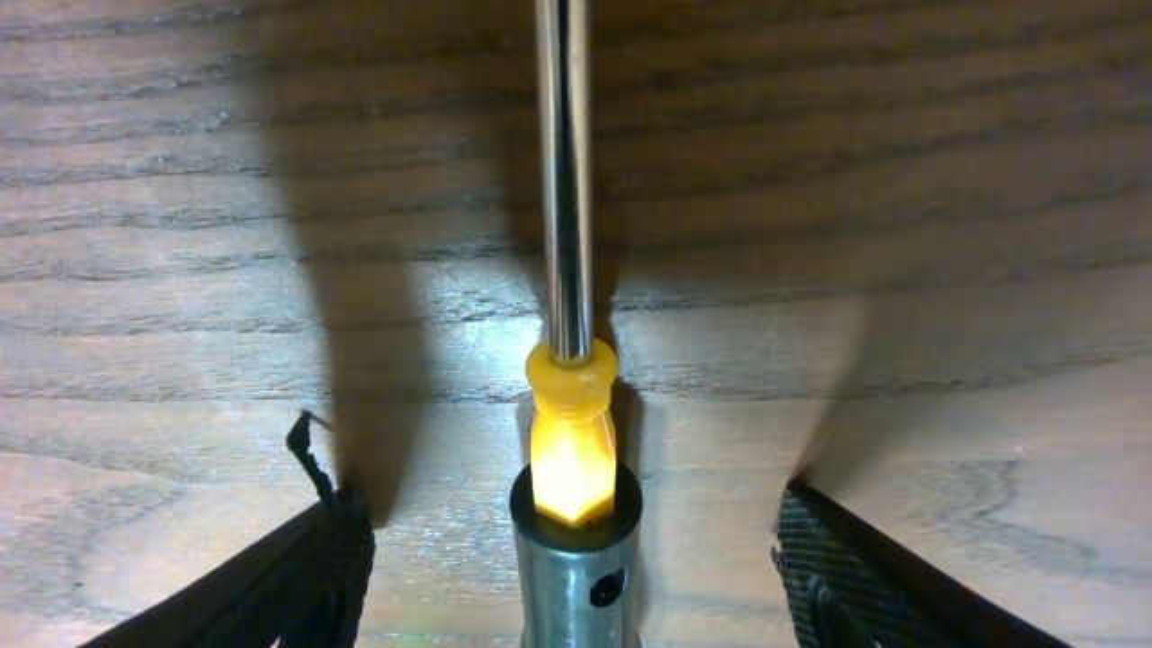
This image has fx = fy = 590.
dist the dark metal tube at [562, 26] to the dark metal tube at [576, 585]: 66 mm.
